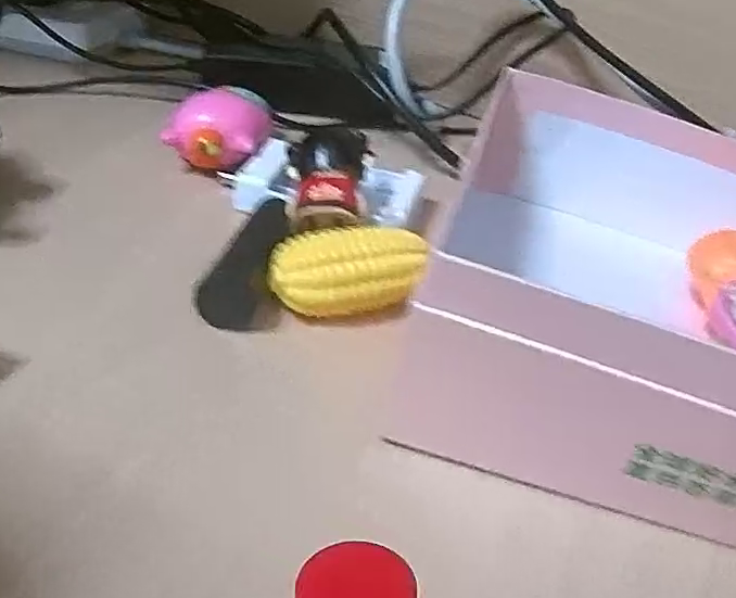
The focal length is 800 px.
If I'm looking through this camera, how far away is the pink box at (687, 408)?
The pink box at (687, 408) sits about 8.5 inches away.
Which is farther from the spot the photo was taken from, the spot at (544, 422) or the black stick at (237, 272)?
The more distant is the black stick at (237, 272).
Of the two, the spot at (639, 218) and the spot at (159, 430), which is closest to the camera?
Closer: the spot at (159, 430)
